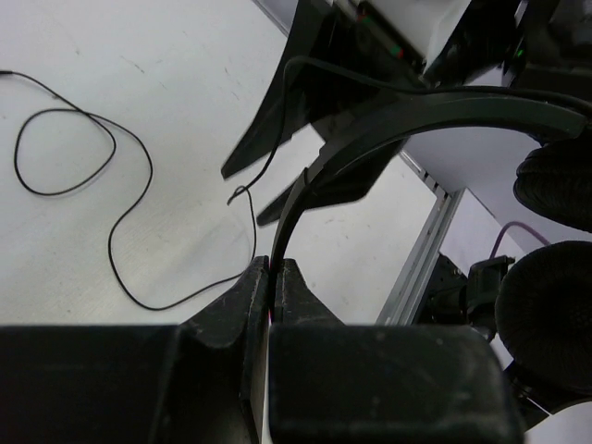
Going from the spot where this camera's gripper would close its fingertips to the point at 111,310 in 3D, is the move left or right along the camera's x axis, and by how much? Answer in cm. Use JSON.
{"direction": "left", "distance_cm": 17.1}

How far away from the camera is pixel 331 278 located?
50.0 centimetres

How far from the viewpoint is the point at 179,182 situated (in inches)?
17.40

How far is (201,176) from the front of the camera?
459 mm

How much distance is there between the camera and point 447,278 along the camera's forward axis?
0.599 meters

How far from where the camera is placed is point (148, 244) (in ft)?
1.305

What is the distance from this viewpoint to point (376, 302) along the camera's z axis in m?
0.523

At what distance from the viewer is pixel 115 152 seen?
410mm

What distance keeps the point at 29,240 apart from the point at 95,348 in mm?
388

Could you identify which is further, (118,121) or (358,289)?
(358,289)

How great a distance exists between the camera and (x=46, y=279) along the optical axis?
0.339 meters

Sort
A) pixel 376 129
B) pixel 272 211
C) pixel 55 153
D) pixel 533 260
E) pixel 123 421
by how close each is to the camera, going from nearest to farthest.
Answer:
1. pixel 123 421
2. pixel 376 129
3. pixel 533 260
4. pixel 272 211
5. pixel 55 153

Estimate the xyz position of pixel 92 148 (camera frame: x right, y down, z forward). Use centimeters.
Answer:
(-22.1, -8.6, 40.4)

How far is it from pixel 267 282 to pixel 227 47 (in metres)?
0.532

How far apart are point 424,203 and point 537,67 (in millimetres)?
464

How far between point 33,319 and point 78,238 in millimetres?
85

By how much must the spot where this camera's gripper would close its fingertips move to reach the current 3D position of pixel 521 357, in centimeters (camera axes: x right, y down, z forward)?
(11.3, 4.5, 1.7)

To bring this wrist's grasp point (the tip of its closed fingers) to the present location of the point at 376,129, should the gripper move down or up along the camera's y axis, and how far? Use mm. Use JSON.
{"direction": "up", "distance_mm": 45}

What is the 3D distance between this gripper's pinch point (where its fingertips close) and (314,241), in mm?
361

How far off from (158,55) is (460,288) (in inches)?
21.12

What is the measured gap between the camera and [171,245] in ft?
1.343

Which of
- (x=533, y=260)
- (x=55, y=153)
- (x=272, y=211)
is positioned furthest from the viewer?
(x=55, y=153)

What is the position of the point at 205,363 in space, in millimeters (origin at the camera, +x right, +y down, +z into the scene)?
(-10, 17, 45)

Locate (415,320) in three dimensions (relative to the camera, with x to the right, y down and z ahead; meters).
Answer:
(0.187, 0.140, 0.533)

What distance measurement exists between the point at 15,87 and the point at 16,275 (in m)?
0.207

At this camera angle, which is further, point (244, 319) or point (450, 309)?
point (450, 309)

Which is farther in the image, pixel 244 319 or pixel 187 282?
pixel 187 282
